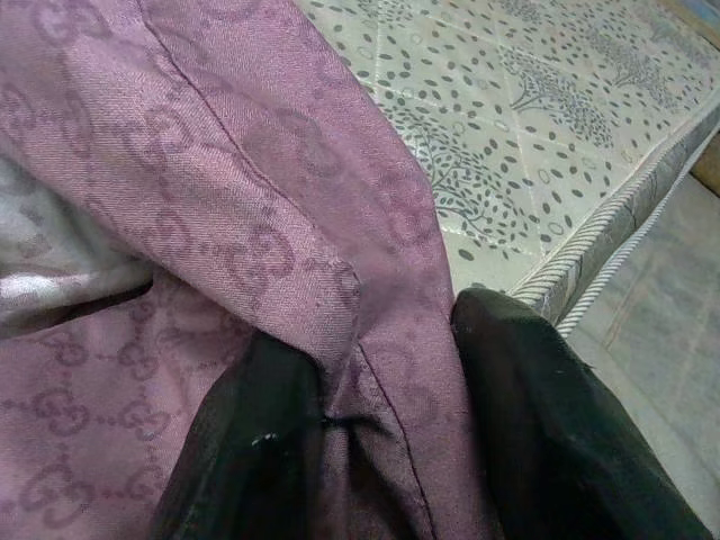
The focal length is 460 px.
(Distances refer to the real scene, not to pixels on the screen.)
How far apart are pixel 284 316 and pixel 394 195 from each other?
2.07 inches

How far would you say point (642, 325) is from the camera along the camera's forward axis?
85.6cm

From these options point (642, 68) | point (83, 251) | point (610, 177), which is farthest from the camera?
point (642, 68)

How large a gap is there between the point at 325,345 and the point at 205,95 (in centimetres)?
5.4

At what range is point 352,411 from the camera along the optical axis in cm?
7.4

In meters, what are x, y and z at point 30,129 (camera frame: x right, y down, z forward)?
(-0.062, -0.026, 0.086)

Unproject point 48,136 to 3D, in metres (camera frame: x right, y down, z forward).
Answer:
(-0.058, -0.025, 0.085)

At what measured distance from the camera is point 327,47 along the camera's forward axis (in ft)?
0.430

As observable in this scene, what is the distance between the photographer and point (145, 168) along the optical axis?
3.06 inches

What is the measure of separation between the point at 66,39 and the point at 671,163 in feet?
1.280

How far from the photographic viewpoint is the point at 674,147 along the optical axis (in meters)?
0.347

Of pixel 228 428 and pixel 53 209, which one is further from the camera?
pixel 53 209

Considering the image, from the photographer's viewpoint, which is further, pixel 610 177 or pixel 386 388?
pixel 610 177

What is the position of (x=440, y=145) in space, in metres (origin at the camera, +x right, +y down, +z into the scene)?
(0.041, -0.065, 0.240)

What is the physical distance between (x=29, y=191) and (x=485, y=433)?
0.352 feet

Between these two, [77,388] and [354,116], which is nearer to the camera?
[77,388]

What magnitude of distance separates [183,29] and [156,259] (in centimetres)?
5.5

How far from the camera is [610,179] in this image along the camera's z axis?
283 millimetres

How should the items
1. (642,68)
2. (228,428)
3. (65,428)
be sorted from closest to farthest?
(228,428)
(65,428)
(642,68)

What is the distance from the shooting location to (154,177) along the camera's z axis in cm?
7.8

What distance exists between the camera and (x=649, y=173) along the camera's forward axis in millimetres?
307

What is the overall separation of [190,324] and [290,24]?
0.284 ft

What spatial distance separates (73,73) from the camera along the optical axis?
0.270ft
